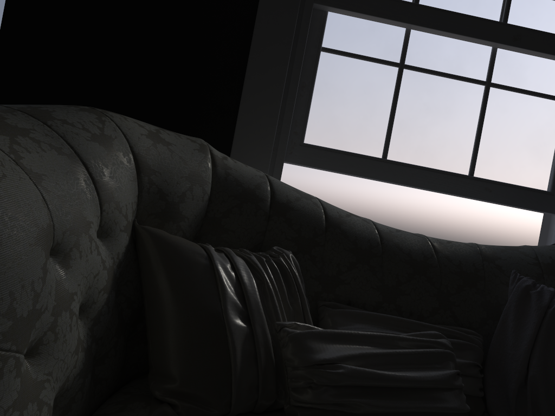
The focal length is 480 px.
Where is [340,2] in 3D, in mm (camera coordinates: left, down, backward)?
(-285, -969, -2167)

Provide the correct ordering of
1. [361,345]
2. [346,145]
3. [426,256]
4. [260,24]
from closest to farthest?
[361,345] → [426,256] → [260,24] → [346,145]

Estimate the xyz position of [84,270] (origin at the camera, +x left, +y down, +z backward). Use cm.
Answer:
(38, 10, -94)

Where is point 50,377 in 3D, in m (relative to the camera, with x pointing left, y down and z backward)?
(0.38, 0.27, -0.81)

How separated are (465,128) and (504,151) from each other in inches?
8.6

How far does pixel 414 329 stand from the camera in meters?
1.48

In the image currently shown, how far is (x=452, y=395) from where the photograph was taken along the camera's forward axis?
1.18 meters

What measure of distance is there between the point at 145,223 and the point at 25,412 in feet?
2.03

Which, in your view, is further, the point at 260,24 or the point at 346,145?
the point at 346,145

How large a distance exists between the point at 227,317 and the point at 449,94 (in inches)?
67.0

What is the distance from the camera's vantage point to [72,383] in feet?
3.02

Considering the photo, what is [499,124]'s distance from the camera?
2.30 m

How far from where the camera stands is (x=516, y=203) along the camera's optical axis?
2.28 m

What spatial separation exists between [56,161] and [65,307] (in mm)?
293

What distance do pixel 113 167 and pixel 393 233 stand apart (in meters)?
1.01

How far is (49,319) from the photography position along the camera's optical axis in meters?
0.79

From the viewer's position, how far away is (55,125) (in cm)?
103

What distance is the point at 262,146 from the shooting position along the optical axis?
6.96 feet

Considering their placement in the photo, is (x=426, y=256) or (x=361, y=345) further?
(x=426, y=256)

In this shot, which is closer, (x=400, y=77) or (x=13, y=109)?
(x=13, y=109)

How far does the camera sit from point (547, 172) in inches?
91.3

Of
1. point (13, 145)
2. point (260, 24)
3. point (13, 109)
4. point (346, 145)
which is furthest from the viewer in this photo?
point (346, 145)

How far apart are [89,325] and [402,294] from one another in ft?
3.25
